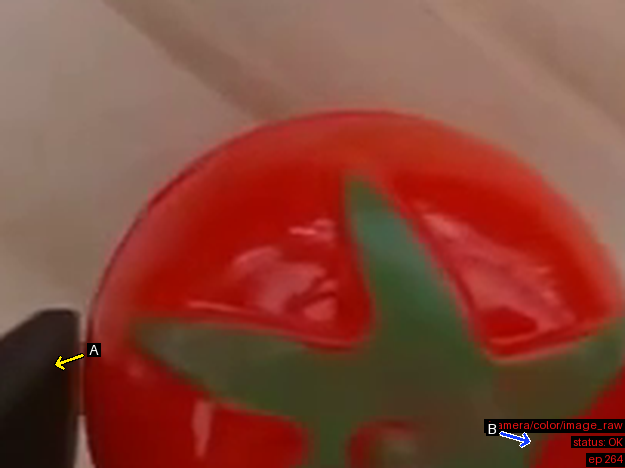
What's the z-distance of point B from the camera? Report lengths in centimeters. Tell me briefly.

The z-distance from the camera to point B is 8.5 cm.

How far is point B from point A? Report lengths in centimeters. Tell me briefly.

Point B and point A are 4.3 cm apart.

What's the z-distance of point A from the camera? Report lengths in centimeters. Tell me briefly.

Seen from the camera, point A lies at a depth of 9.3 cm.

